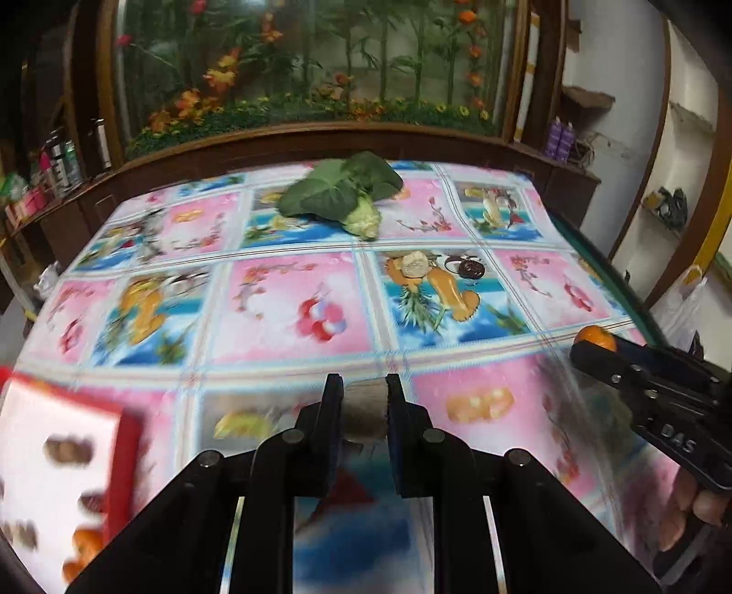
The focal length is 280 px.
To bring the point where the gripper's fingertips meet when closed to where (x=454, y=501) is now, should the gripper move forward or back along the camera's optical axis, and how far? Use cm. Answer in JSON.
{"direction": "back", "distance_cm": 8.1}

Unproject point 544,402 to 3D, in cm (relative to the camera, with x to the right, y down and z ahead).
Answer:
(13.1, 6.7, 16.6)

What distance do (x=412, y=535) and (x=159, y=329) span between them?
238mm

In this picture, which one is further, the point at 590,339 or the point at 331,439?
the point at 590,339

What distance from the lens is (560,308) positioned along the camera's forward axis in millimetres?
235

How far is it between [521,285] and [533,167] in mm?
1114

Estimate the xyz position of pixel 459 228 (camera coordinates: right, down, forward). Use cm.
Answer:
(11.9, -10.0, 32.3)

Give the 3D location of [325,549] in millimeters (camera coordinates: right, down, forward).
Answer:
(-19, 123, 104)

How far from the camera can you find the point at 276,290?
232mm

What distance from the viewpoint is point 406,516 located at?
0.12 m

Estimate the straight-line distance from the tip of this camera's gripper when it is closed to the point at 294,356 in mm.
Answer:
74

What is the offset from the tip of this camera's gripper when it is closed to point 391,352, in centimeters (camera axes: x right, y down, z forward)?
(2.0, -0.5, 6.3)

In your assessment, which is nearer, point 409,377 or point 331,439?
point 331,439

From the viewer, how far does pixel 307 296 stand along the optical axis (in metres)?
0.23

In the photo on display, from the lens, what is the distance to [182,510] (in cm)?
4.3

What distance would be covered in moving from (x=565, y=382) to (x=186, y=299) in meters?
0.33

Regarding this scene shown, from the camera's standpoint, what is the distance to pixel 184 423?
14.5cm

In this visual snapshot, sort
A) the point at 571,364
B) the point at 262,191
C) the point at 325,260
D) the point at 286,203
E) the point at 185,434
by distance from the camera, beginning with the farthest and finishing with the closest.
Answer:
the point at 262,191 > the point at 286,203 > the point at 325,260 > the point at 571,364 > the point at 185,434

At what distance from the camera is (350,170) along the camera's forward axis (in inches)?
10.86

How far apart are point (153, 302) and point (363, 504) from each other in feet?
0.80

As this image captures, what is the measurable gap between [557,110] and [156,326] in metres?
1.55

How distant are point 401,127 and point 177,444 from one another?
112.5 centimetres

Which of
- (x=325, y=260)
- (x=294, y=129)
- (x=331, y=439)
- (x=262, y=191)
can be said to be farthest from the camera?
(x=294, y=129)

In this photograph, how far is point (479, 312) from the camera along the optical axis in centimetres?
22.5

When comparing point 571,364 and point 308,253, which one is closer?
point 571,364

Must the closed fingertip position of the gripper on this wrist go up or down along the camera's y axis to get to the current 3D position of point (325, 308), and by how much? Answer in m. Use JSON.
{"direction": "up", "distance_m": 0.036}

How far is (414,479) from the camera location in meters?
0.07
